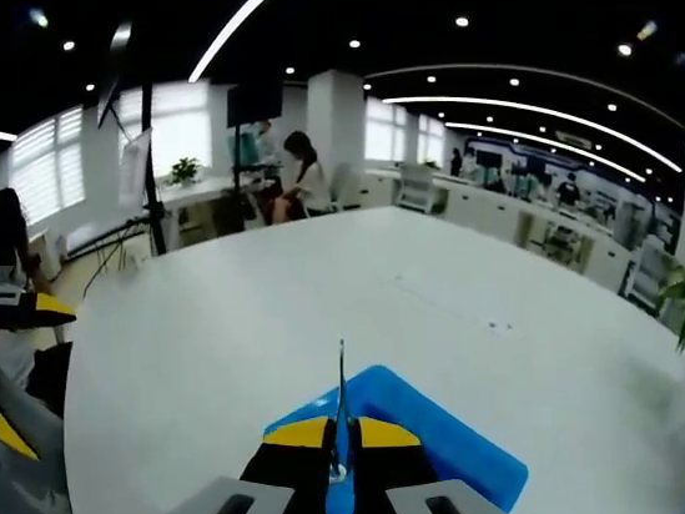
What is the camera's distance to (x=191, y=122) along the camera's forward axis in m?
3.325

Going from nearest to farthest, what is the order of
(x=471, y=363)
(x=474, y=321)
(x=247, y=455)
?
(x=247, y=455), (x=471, y=363), (x=474, y=321)

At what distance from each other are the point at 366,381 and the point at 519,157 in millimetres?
5712

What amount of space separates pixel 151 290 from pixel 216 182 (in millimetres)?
2283

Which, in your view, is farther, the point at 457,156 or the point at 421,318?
the point at 457,156

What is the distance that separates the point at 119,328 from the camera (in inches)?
11.95

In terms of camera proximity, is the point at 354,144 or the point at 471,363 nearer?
the point at 471,363

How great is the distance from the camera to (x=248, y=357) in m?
0.286

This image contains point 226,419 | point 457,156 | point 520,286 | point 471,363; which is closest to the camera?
point 226,419

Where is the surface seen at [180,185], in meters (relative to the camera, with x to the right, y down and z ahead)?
(-1.836, -0.881, 2.544)

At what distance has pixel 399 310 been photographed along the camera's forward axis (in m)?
0.396

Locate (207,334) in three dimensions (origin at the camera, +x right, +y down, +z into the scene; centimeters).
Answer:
(-18.6, 10.3, 31.7)

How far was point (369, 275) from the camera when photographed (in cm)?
50.7

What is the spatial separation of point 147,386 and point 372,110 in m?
5.786

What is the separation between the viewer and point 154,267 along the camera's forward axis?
517 millimetres

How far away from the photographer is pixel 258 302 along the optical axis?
0.401 metres

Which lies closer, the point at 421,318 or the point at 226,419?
the point at 226,419

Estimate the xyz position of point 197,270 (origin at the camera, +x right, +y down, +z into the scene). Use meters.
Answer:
(-0.309, 0.020, 0.506)

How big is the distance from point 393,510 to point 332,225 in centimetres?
80.2

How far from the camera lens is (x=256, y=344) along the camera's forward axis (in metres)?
0.308

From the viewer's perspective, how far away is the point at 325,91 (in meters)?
3.636

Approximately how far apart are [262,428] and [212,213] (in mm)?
2687

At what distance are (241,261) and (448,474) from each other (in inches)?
21.04
